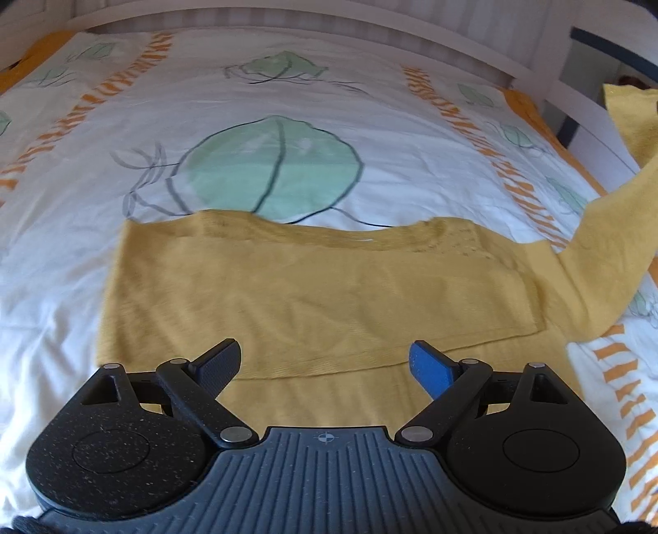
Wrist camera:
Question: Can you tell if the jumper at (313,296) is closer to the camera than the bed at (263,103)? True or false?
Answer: true

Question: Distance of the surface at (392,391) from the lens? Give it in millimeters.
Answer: ~187 mm

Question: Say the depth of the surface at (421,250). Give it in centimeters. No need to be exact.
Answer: ~28 cm

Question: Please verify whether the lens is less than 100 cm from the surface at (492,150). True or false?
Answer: true

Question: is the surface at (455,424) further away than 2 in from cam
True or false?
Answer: true

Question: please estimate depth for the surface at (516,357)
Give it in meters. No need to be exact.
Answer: ~0.21 m

